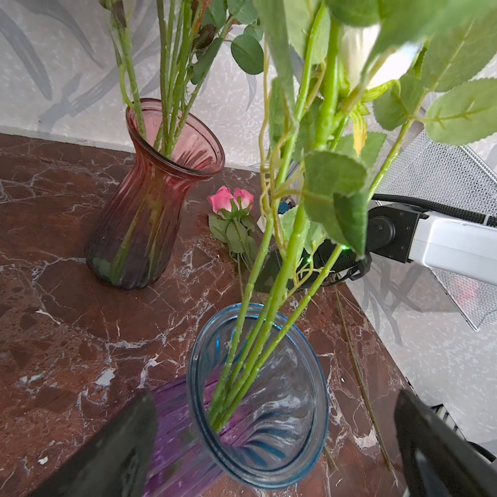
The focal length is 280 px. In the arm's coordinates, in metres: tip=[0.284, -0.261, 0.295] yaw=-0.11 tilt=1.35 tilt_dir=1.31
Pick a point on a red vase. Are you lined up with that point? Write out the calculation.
Red vase: pixel (153, 194)
Where the gripper would land if it went straight down: below the image
Error right in the image ≈ -0.075 m
Error up in the image ≈ 0.219 m
Image right, in the arm's axes = (cos(yaw), sin(yaw)) = (cos(-0.11), sin(-0.11)) = (0.994, -0.110)
Image up, in the arm's axes = (-sin(yaw), cos(yaw)) = (0.110, 0.994)
Move = error right · image right + error up · image up = -0.075 · (0.994, -0.110) + 0.219 · (0.110, 0.994) = (-0.050, 0.226) m
New position = tip + move = (0.284, -0.261) + (-0.050, 0.226) = (0.234, -0.035) m
Distance to move = √((-0.050)² + 0.226²) = 0.231 m
Lined up (within 0.02 m)? 0.231 ≥ 0.02, so no
